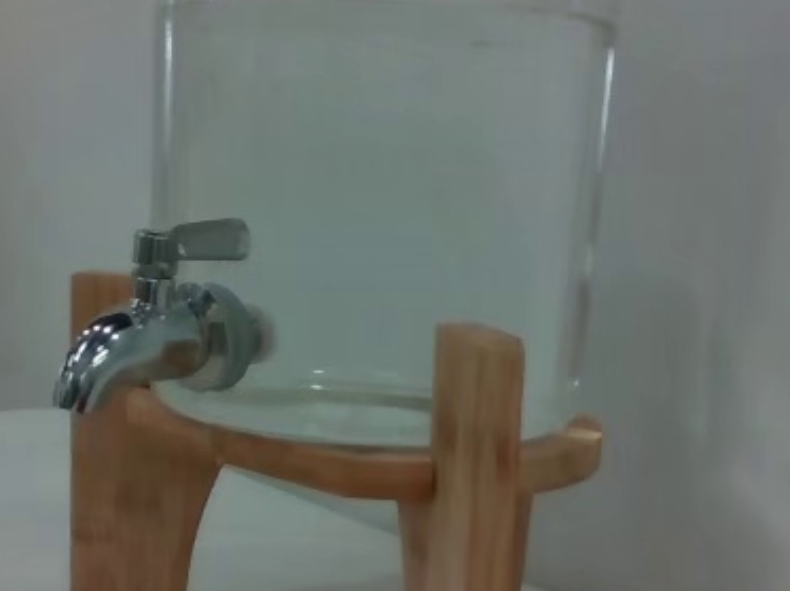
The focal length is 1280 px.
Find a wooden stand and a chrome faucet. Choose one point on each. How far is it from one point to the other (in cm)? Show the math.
Wooden stand: at (464, 539), depth ≈ 36.5 cm
Chrome faucet: at (147, 327), depth ≈ 38.0 cm
Offset in the image plane ≈ 11.1 cm
Depth offset = 38.0 - 36.5 = 1.5 cm
Distance = sqrt(offset in the image plane^2 + depth offset^2) = sqrt(11.1^2 + 1.5^2) = 11.2 cm
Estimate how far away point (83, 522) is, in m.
0.486
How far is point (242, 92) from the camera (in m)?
0.382
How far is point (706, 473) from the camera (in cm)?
52.3
